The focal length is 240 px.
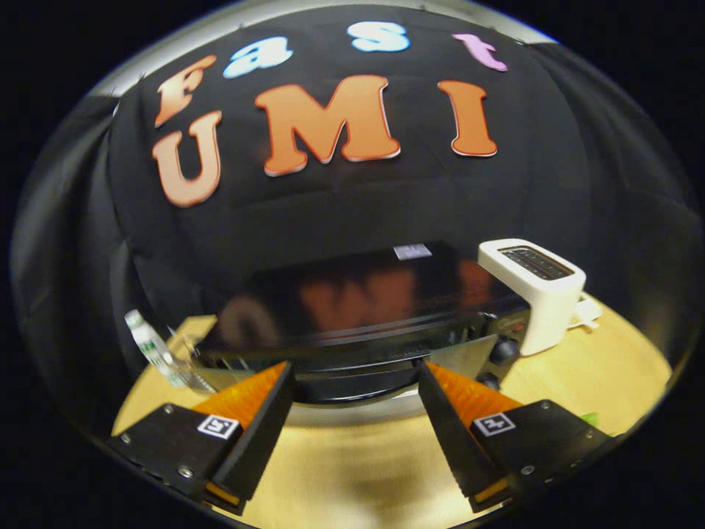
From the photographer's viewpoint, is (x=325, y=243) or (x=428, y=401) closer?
(x=428, y=401)

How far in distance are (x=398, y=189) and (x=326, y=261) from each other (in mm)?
351

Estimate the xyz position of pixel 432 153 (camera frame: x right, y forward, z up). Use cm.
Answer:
(20.2, 53.2, 32.7)

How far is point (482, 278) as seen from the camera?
22.1 centimetres

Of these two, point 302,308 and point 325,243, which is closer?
point 302,308

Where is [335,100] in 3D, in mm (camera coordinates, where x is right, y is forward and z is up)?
(-44, 468, 476)

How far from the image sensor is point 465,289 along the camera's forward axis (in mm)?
207

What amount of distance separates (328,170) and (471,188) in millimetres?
379

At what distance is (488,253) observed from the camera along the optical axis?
1.239 ft

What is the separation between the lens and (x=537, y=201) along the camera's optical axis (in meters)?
0.574

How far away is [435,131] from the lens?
0.506m

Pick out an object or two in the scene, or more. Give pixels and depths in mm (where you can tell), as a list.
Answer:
- white toaster [534,291]: 257 mm
- pale wooden table [347,470]
- black toaster oven [362,308]: 202 mm
- plastic bottle [153,353]

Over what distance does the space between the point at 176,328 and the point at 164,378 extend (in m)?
0.538

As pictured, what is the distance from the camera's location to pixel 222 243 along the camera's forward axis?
24.51 inches

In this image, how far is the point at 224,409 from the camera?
81mm

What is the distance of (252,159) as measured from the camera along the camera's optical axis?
1.726ft

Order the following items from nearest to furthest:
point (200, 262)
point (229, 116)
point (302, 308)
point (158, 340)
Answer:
point (302, 308)
point (158, 340)
point (229, 116)
point (200, 262)

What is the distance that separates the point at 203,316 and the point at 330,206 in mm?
632
